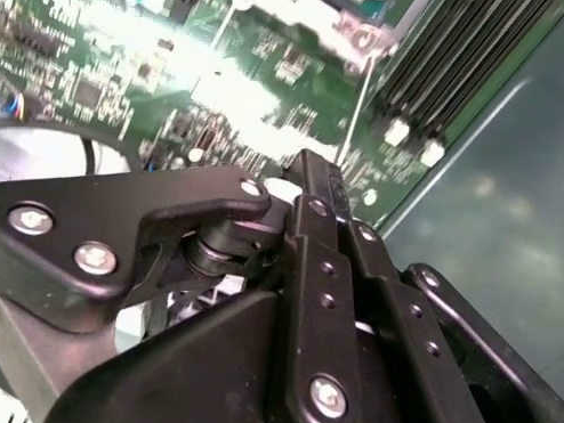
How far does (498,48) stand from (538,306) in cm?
11.7

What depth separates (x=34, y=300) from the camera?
0.070 metres

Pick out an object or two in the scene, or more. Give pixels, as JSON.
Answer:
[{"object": "thin wire lever", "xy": [360, 102]}]

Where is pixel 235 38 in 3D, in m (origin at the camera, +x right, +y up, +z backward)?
(-0.020, 0.076, -0.199)

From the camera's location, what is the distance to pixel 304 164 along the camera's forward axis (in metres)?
0.160

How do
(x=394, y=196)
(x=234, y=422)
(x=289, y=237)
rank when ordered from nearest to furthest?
(x=234, y=422) < (x=289, y=237) < (x=394, y=196)

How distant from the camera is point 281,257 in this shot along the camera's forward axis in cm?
11.2

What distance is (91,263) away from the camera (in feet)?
0.237

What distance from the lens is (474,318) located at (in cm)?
11.5

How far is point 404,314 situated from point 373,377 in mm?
16

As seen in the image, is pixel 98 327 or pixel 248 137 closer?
pixel 98 327

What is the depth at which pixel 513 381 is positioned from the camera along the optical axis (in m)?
0.098

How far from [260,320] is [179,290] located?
3.3 cm

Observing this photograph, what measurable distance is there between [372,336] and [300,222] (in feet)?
0.110

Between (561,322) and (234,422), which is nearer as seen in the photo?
(234,422)

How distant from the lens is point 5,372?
0.241 feet

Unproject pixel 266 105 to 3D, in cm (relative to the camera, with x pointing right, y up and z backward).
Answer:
(-0.7, 5.0, -21.5)

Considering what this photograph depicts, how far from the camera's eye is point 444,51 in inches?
7.72
